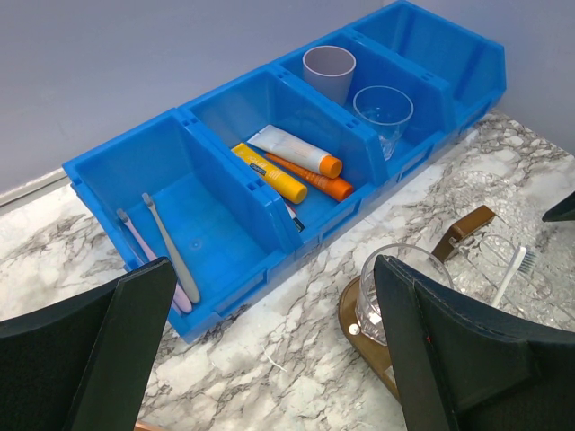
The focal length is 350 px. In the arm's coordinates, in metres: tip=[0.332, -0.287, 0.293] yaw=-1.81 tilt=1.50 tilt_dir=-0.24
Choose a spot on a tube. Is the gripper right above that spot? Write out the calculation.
Tube: pixel (272, 139)
Where the gripper would land: (282, 389)
Offset right in the image ≈ -0.015 m
Offset up in the image ≈ 0.345 m
Image right, in the arm's axes = (cos(yaw), sin(yaw)) = (cos(-1.81), sin(-1.81)) = (-0.237, -0.972)
Image up, in the arm's axes = (-sin(yaw), cos(yaw)) = (0.972, -0.237)
Move = offset right · image right + offset up · image up = -0.015 · (-0.237, -0.972) + 0.345 · (0.972, -0.237) = (0.339, -0.067) m
New position = tip + move = (0.332, -0.287) + (0.339, -0.067) = (0.671, -0.354) m
Length of the move = √(0.339² + (-0.067)²) = 0.346 m
Lined up (within 0.02 m)? 0.346 ≥ 0.02, so no
